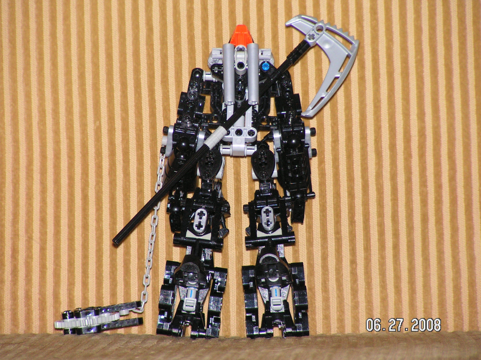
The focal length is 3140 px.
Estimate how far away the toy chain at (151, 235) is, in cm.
203.0
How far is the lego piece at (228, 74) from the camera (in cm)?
204.0
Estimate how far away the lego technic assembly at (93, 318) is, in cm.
202.0
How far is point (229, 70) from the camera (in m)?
2.037
